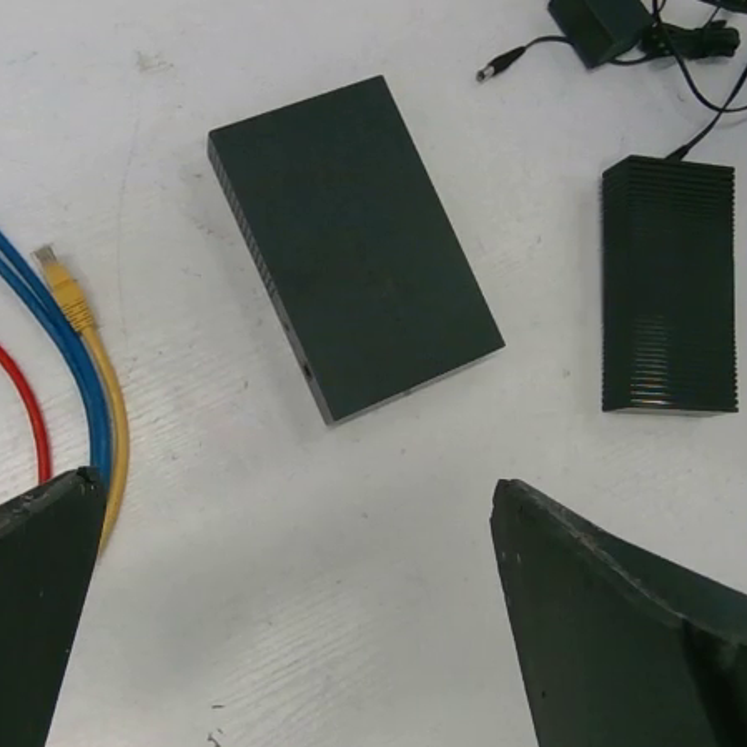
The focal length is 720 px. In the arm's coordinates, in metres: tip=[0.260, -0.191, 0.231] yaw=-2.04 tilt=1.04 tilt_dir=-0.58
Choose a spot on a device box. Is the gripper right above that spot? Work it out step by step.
Device box: at (320, 170)
Where the gripper would land: (230, 501)
Error right in the image ≈ 0.040 m
Error up in the image ≈ 0.167 m
Image right, in the arm's axes = (cos(yaw), sin(yaw)) = (cos(-2.04), sin(-2.04)) = (-0.452, -0.892)
Image up, in the arm's axes = (-sin(yaw), cos(yaw)) = (0.892, -0.452)
Move = error right × image right + error up × image up = 0.040 × (-0.452, -0.892) + 0.167 × (0.892, -0.452) = (0.131, -0.111) m
New position = tip + move = (0.260, -0.191) + (0.131, -0.111) = (0.391, -0.302) m
Distance to move = √(0.131² + (-0.111)²) = 0.172 m
Lined up (within 0.02 m)? 0.172 ≥ 0.02, so no
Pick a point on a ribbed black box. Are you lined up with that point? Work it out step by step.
Ribbed black box: at (667, 198)
Where the gripper would land: (230, 501)
Error right in the image ≈ 0.233 m
Error up in the image ≈ 0.166 m
Image right, in the arm's axes = (cos(yaw), sin(yaw)) = (cos(-2.04), sin(-2.04)) = (-0.452, -0.892)
Image up, in the arm's axes = (-sin(yaw), cos(yaw)) = (0.892, -0.452)
Move = error right × image right + error up × image up = 0.233 × (-0.452, -0.892) + 0.166 × (0.892, -0.452) = (0.043, -0.283) m
New position = tip + move = (0.260, -0.191) + (0.043, -0.283) = (0.303, -0.474) m
Distance to move = √(0.043² + (-0.283)²) = 0.286 m
Lined up (within 0.02 m)? 0.286 ≥ 0.02, so no
